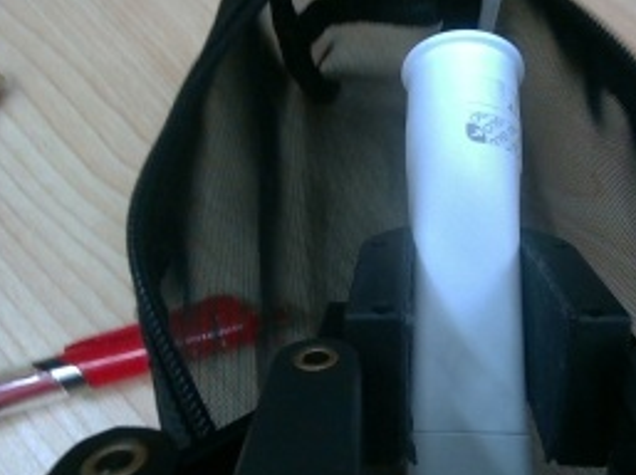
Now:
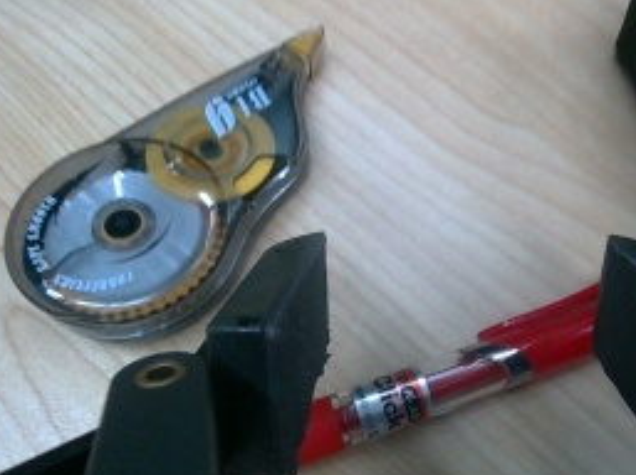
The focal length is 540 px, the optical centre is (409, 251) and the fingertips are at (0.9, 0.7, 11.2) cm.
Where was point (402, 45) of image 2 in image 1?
[89, 75]
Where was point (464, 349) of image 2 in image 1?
[37, 362]
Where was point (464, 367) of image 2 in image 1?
[22, 381]
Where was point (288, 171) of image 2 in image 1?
out of view
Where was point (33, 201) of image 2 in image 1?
out of view
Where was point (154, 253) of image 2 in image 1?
out of view
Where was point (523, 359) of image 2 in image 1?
[82, 375]
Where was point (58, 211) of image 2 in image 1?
out of view
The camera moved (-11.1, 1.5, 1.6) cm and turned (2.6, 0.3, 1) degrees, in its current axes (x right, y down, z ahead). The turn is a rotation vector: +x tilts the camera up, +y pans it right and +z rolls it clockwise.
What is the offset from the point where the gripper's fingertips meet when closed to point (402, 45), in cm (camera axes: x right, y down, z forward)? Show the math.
Match in image 1: (89, 75)
Lens distortion: small
With the camera's turn undone = (89, 75) rotated by (-2.6, -0.3, -1) degrees = (87, 107)
Disparity in x = 87 - 402 = -315 px
Pixels from centre = 87 - 409 = -322 px
Depth = (focal length · move right - pixels from centre · move ahead) / disparity = (540 · (-11.1) - (-322) · 1.6) / (-315) = (-5994 - (-515.2)) / (-315) = -5478.8 / (-315) = 17.4 cm
Right of the camera = (x - centre x) · depth / focal length = (402 - 409) · 17.4 / 540 = -0.2 cm
Down from the camera = (y - centre y) · depth / focal length = (45 - 251) · 17.4 / 540 = -6.6 cm
Offset = (right, down, depth) - fingertips = (-0.2, -6.6, 17.4) - (0.9, 0.7, 11.2) = (-1.1, -7.3, 6.2) cm
Is that point where the fingertips would close? no
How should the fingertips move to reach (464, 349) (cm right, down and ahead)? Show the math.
Match in image 1: (37, 362)
Lens distortion: small
With the camera's turn undone = (37, 362) rotated by (-2.6, -0.3, -1) degrees = (31, 395)
Disparity in x = 31 - 464 = -433 px
Pixels from centre = 31 - 409 = -378 px
Depth = (focal length · move right - pixels from centre · move ahead) / disparity = (540 · (-11.1) - (-378) · 1.6) / (-433) = (-5994 - (-604.8)) / (-433) = -5389.2 / (-433) = 12.4 cm
Right of the camera = (x - centre x) · depth / focal length = (464 - 409) · 12.4 / 540 = 1.3 cm
Down from the camera = (y - centre y) · depth / focal length = (349 - 251) · 12.4 / 540 = 2.3 cm
Offset = (right, down, depth) - fingertips = (1.3, 2.3, 12.4) - (0.9, 0.7, 11.2) = (0.4, 1.6, 1.2) cm
Is that point where the fingertips would close? no
